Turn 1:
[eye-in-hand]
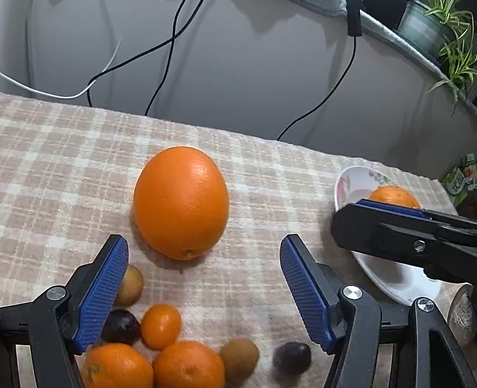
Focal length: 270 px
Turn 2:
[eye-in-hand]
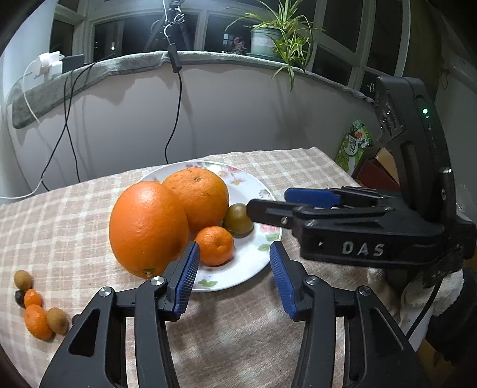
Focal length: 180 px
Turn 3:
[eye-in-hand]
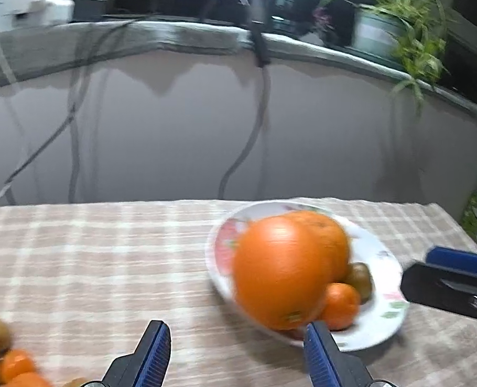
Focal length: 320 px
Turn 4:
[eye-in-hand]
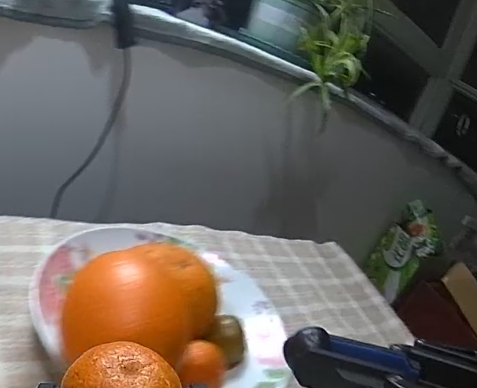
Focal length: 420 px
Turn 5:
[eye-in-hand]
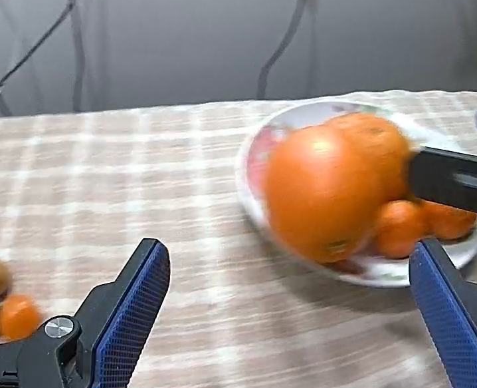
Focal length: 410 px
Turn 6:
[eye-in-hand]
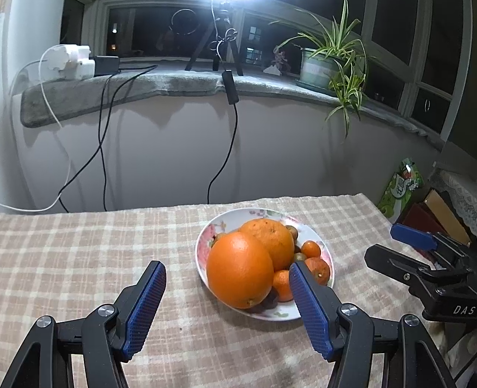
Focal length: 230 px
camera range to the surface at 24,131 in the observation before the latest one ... 33.0 cm.
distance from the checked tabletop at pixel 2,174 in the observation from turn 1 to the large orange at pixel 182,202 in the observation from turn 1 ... 15.5 cm.
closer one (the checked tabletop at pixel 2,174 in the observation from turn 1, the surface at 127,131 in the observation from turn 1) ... The checked tabletop at pixel 2,174 in the observation from turn 1.
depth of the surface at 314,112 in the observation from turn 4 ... 64.4 cm.
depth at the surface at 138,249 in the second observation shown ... 9.8 cm.
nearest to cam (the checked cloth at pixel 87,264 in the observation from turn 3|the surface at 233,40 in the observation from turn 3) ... The checked cloth at pixel 87,264 in the observation from turn 3.
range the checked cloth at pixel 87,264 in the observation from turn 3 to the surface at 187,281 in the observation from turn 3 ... 9.1 cm.
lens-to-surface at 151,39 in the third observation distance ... 38.9 cm.
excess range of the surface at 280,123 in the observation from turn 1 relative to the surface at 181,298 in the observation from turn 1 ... 33.2 cm.
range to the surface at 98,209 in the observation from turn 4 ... 54.6 cm.
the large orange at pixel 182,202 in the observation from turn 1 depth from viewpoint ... 15.3 cm.
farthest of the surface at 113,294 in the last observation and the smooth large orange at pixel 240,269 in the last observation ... The surface at 113,294 in the last observation.
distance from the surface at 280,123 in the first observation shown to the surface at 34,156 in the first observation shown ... 42.1 cm.
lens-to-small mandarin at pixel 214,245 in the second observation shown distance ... 15.6 cm.
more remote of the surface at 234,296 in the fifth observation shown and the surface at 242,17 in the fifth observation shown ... The surface at 242,17 in the fifth observation shown.
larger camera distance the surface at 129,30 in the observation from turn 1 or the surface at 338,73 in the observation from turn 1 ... The surface at 338,73 in the observation from turn 1.
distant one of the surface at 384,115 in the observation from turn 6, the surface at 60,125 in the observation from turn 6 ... The surface at 384,115 in the observation from turn 6.
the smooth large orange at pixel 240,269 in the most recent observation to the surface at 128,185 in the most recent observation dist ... 40.0 cm.
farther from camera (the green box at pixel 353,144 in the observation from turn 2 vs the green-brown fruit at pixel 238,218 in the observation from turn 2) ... The green box.
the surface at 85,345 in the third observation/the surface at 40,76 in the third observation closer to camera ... The surface at 85,345 in the third observation.
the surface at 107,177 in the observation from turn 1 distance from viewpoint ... 20.0 cm.
